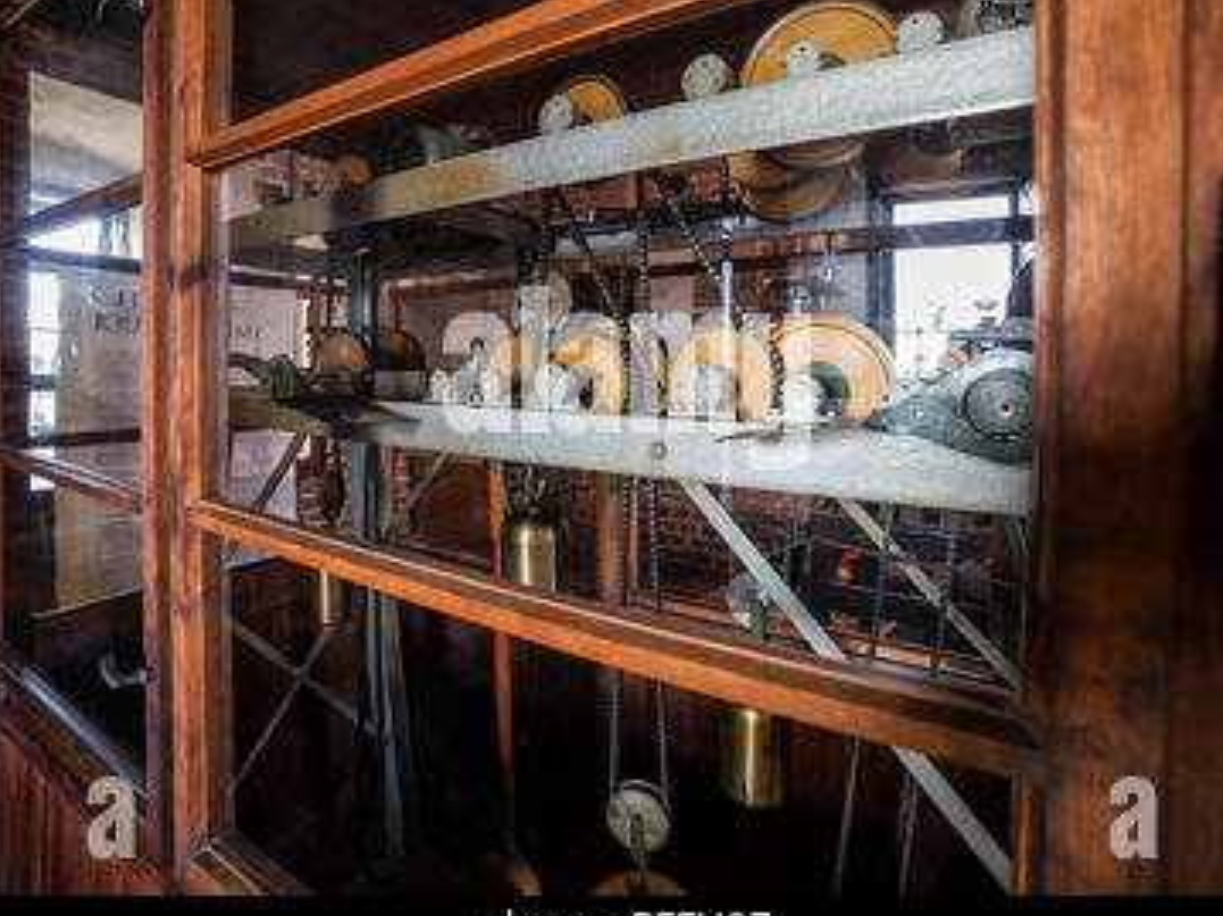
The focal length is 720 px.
Q: What does the brass weight at (754, 757) measure across? A rough figure will do.
A: Approx. 87 millimeters.
